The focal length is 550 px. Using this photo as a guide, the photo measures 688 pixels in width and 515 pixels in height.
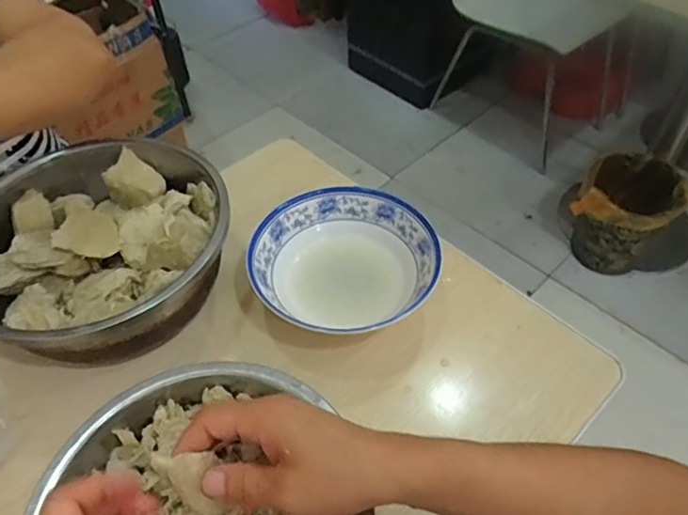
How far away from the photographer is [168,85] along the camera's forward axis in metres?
1.512

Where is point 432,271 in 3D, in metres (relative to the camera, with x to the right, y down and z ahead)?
(0.088, 0.014, 0.543)

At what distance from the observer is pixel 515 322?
1.882 feet

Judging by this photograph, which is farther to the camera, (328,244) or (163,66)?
(163,66)

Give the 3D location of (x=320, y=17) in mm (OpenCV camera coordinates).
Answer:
(-113, -1160, 2638)

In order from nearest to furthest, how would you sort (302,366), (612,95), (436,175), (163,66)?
1. (302,366)
2. (163,66)
3. (436,175)
4. (612,95)

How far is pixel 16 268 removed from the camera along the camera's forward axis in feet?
1.772

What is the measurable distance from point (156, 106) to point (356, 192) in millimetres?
1097

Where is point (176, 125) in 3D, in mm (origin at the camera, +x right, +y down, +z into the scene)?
(-496, -392, 1622)

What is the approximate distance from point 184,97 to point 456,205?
46.28 inches

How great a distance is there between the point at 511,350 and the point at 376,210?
0.207m

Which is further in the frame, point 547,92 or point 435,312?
point 547,92

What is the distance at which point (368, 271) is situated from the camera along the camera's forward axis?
22.74 inches

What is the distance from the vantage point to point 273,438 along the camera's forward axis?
0.311m

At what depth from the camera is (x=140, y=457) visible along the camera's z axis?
1.353 feet

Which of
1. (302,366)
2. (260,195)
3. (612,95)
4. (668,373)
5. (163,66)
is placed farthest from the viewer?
(612,95)

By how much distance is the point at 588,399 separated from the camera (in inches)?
20.37

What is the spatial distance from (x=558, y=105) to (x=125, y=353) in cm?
209.4

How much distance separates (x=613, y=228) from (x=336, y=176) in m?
0.926

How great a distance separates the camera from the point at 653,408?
1.313 meters

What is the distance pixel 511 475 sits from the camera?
332 mm

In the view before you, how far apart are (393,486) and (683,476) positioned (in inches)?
7.62

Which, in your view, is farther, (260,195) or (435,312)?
(260,195)
